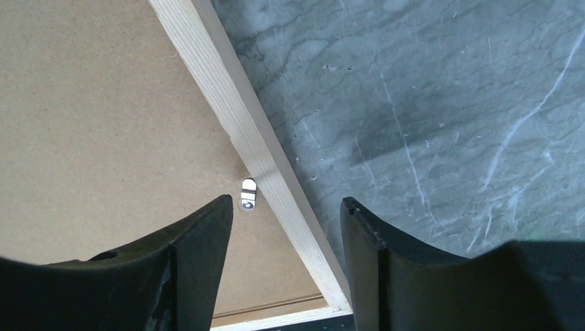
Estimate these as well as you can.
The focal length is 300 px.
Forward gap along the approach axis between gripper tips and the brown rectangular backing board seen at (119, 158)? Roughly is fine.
2cm
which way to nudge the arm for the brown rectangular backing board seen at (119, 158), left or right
Left
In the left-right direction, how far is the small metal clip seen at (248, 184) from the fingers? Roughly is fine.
2cm left
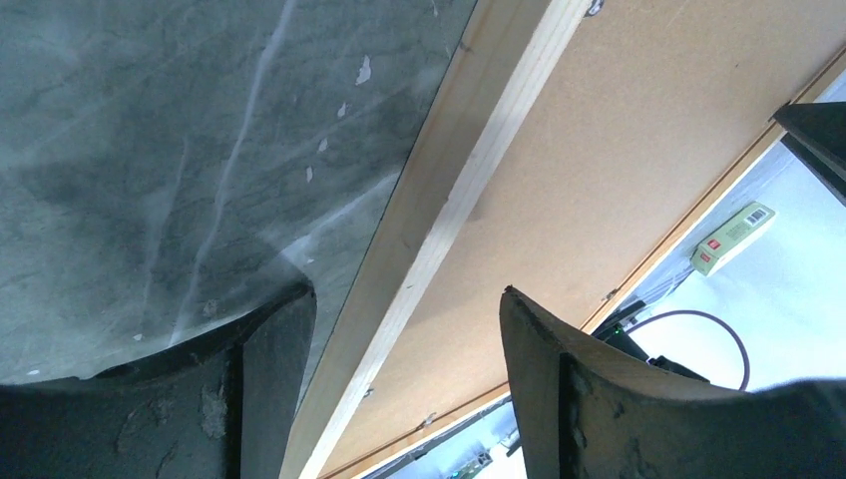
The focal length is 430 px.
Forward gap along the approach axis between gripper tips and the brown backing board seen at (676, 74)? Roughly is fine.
9cm
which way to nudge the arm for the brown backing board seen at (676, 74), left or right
Right
